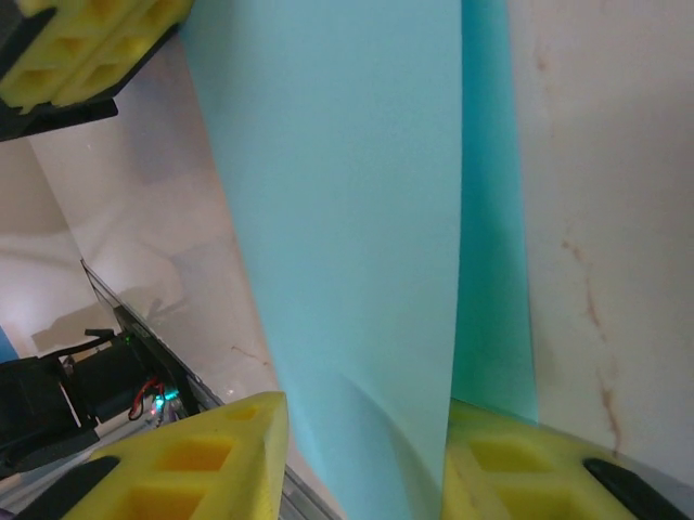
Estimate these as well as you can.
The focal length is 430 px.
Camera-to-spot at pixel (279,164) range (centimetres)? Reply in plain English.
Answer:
Relative to the camera, the spot at pixel (279,164) sits at a depth of 10.5 cm.
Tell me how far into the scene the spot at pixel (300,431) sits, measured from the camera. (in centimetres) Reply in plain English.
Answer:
The camera is separated from the spot at pixel (300,431) by 16.5 cm.
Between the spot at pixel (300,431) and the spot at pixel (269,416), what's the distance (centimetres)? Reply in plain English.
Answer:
The Euclidean distance from the spot at pixel (300,431) to the spot at pixel (269,416) measures 9.5 cm.
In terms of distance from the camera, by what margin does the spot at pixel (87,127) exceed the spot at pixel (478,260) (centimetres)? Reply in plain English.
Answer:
Relative to the spot at pixel (478,260), the spot at pixel (87,127) is further back by 18.8 cm.
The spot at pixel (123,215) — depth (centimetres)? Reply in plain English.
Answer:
Relative to the camera, the spot at pixel (123,215) sits at a depth of 28.2 cm.
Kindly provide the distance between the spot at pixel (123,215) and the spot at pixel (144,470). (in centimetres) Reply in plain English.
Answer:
The distance from the spot at pixel (123,215) to the spot at pixel (144,470) is 25.8 cm.
